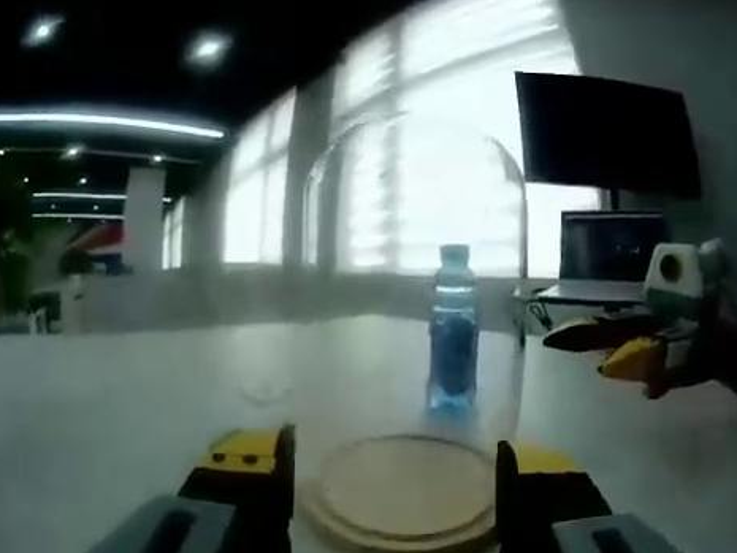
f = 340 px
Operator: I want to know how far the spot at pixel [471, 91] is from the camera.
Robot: 148.7 centimetres
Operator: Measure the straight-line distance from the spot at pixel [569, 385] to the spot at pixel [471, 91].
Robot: 154.6 centimetres
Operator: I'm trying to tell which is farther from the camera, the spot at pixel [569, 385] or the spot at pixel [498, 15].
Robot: the spot at pixel [498, 15]
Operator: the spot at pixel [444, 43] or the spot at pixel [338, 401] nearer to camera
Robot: the spot at pixel [338, 401]
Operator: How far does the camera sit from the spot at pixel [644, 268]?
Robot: 77.2 centimetres
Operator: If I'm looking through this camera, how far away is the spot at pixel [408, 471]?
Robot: 23.9 centimetres
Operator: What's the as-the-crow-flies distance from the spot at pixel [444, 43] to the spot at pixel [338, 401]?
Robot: 196.2 centimetres
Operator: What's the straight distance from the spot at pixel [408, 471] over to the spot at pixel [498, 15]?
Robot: 201.8 centimetres
